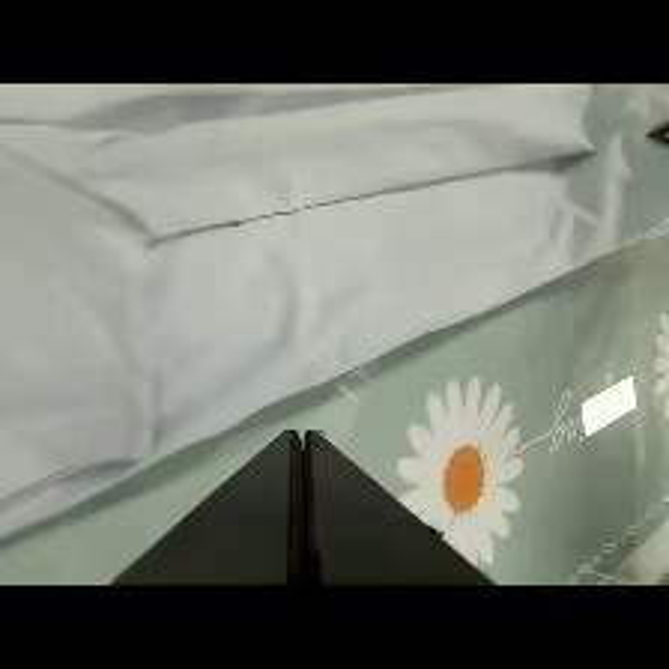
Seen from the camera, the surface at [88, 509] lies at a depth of 27.0 cm.
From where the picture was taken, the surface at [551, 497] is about 48.5 cm away.
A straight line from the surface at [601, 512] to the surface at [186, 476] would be 36.3 cm long.
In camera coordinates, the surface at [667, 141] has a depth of 53.8 cm.
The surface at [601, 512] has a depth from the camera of 53.3 cm.
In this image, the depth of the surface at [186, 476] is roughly 29.7 cm.
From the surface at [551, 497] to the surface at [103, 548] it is 32.2 cm.
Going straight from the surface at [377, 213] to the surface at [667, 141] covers 30.4 cm.
